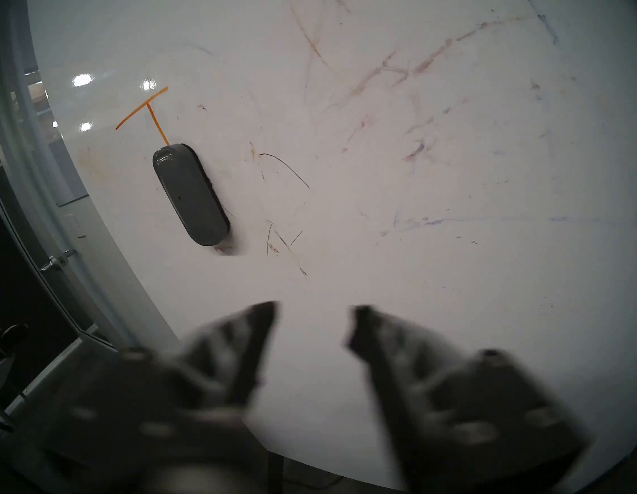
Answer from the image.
Question: How much is the distance from point <345, 132> to point <483, 79> (inches)? No need to be exact. Number only.
Answer: 4

Question: Point <483, 79> or point <345, 132>, farther from camera?
Answer: point <345, 132>

Question: Give me the range from the camera to point <389, 223>. I need it in inches. No need to be exact. Number only.
Answer: 10

Question: what's the real distance point <543, 237> to point <203, 135>
I need it in inches. No need to be exact. Number only.
Answer: 13

Question: Point <139, 174> vs point <203, 135>: is the first one farther from the camera? Answer yes or no.
Answer: yes

Question: Distance of point <461, 221> from the lens (inches)? No need to be exact. Number only.
Answer: 9

Question: What's the range from the camera to point <543, 237> (inches)? No need to be exact. Number only.
Answer: 8

